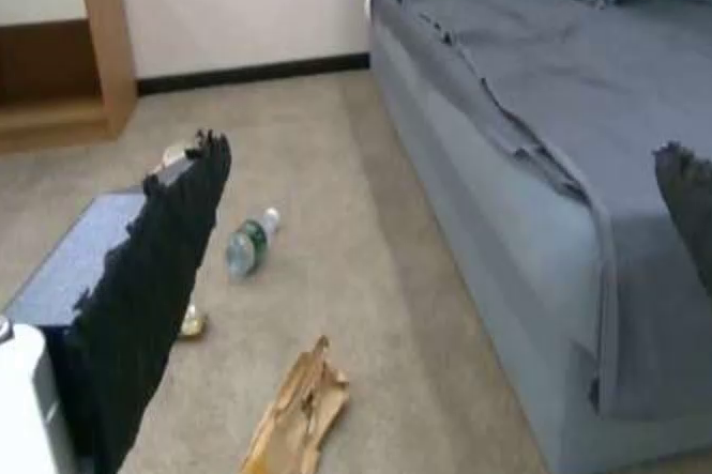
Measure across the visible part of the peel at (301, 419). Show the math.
Real size: about 8.6 cm
Edges: (269, 405), (329, 432)
Size in the image = sqrt((329 - 269)^2 + (432 - 405)^2) = 66 px
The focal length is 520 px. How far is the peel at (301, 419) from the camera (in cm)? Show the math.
Depth = focal length * real size / size in the image = 520 * 8.6 / 66 = 67.8 cm
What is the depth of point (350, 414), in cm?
75.7
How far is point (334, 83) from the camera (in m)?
1.845
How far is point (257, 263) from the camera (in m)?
1.030
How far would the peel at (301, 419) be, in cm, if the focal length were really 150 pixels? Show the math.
Depth = focal length * real size / size in the image = 150 * 8.6 / 66 = 19.5 cm
